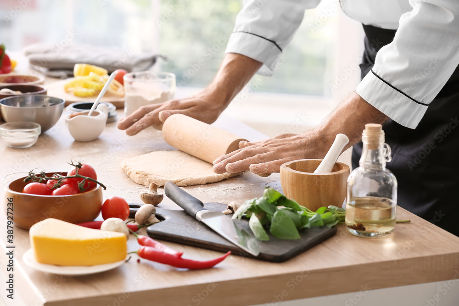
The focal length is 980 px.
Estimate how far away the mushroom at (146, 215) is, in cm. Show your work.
Opposite edges: (135, 220), (159, 220)
Real span ≈ 3.7 cm
Apparent span = 159 − 135 = 24 px
Distance = focal length × real span / apparent span = 980 × 3.7 / 24 = 151.1 cm
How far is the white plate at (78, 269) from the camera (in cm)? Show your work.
Opposite edges: (22, 256), (124, 263)
Real span ≈ 14.3 cm
Apparent span = √((124 − 22)² + (263 − 256)²) = 102 px
Distance = focal length × real span / apparent span = 980 × 14.3 / 102 = 137.4 cm
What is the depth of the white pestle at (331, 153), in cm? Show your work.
Opposite edges: (345, 134), (321, 173)
Real span ≈ 7.3 cm
Apparent span = √((345 − 321)² + (173 − 134)²) = 46 px
Distance = focal length × real span / apparent span = 980 × 7.3 / 46 = 155.5 cm
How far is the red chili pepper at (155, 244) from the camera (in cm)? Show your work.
Opposite edges: (129, 231), (182, 253)
Real span ≈ 8.4 cm
Apparent span = √((182 − 129)² + (253 − 231)²) = 57 px
Distance = focal length × real span / apparent span = 980 × 8.4 / 57 = 144.4 cm
